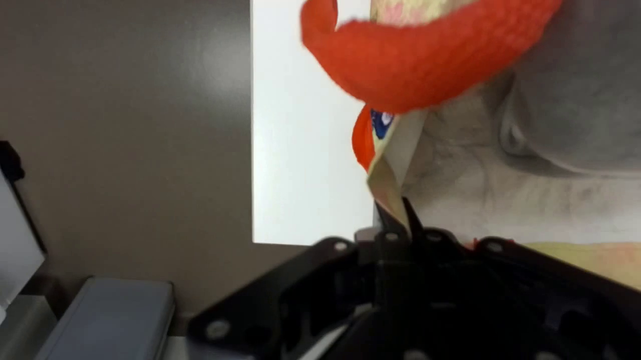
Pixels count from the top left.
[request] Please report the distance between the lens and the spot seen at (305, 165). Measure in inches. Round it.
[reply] 20
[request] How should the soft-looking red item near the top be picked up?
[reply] Pinch it gently and lift slowly.
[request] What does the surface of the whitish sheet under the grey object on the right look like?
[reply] It looks wrinkled, with faint uneven grey markings.
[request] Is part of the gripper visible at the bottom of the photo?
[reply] Yes, its black parts can be seen along the bottom edge.
